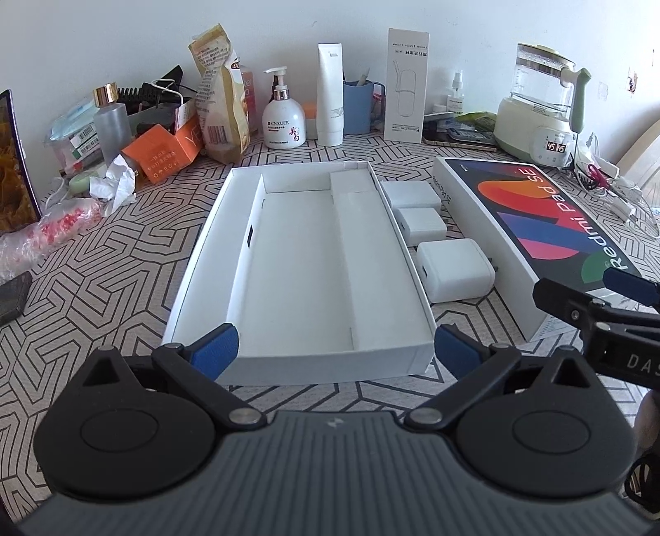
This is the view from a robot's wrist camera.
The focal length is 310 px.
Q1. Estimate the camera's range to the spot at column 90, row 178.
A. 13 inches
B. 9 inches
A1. A

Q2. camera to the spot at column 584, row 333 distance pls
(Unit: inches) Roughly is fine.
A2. 4 inches

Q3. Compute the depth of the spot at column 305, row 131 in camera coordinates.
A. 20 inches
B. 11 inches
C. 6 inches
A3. A

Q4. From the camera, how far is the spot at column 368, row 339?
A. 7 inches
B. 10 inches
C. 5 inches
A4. A

